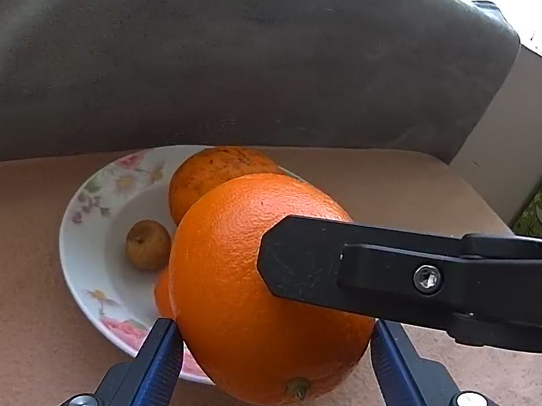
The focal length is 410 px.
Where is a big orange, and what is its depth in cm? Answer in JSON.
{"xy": [261, 294], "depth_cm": 9.6}
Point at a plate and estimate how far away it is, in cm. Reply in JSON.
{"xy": [87, 243], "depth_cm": 19.9}
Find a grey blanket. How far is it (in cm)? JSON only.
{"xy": [126, 25], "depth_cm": 20.2}
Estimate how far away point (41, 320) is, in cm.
17.9
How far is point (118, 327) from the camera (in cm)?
16.5
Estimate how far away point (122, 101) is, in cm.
23.4
